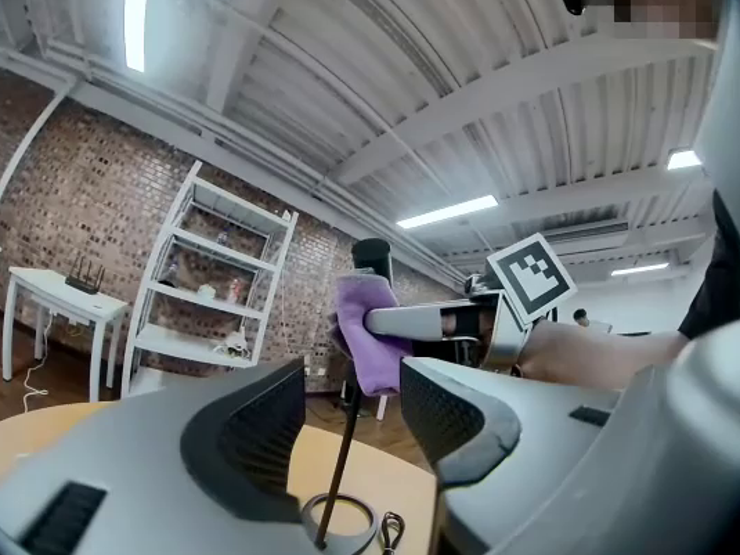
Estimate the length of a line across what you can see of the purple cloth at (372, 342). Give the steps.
Physical span ≈ 11.7 cm
Edge pixels: (350, 275), (389, 393)
Span in the image = √((389 − 350)² + (393 − 275)²) = 124 px
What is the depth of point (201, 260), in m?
1.79
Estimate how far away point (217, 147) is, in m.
1.97
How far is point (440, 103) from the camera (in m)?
1.47
